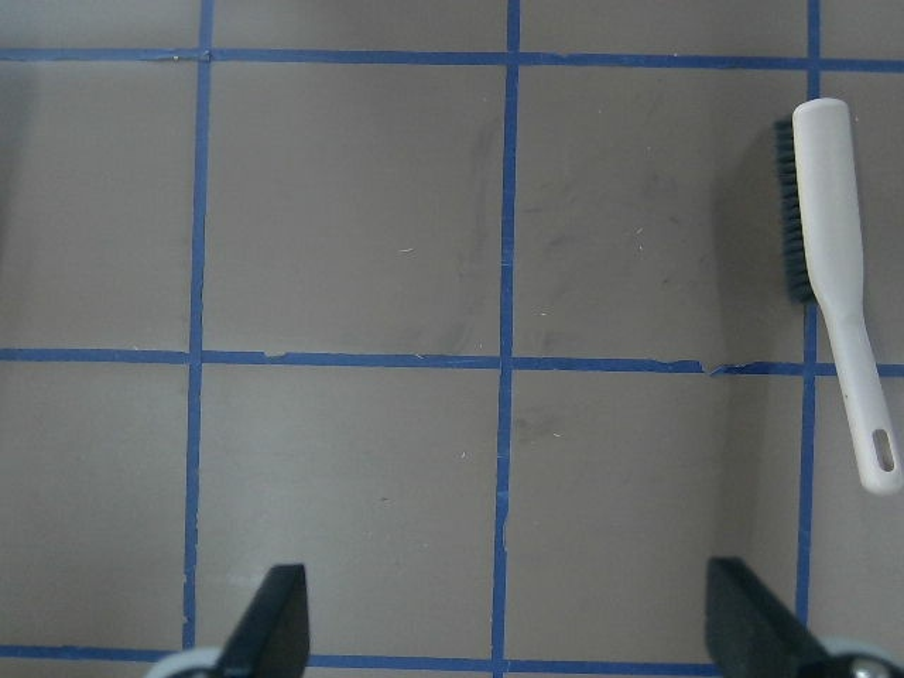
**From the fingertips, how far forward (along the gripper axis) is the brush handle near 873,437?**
10.7 inches

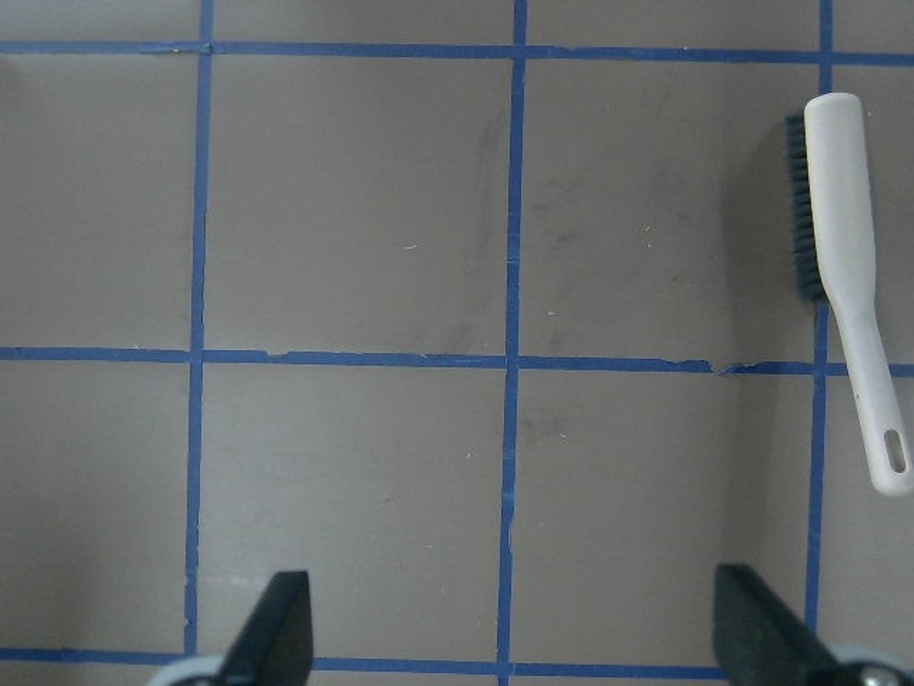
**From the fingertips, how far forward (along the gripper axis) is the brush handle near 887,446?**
10.5 inches

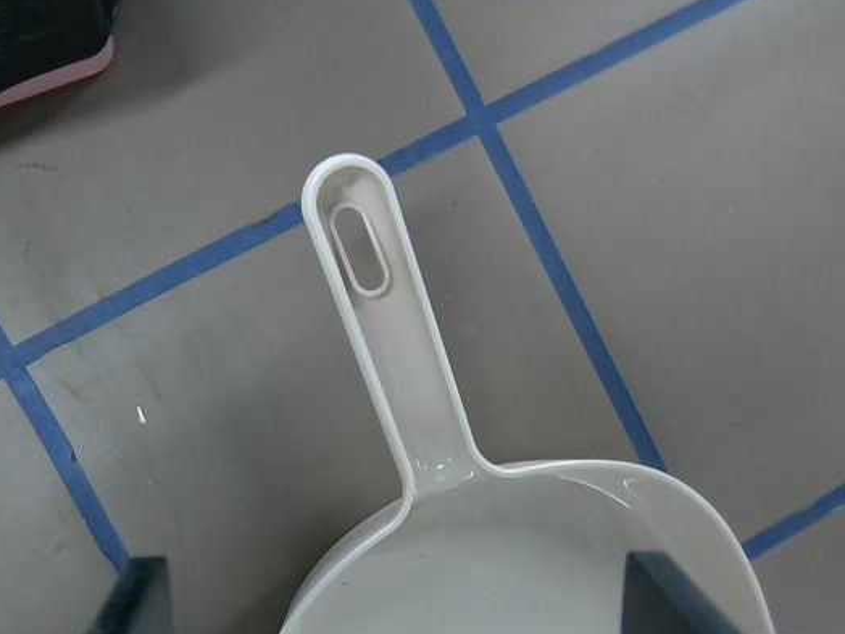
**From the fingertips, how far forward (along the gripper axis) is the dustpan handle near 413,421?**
7.2 inches

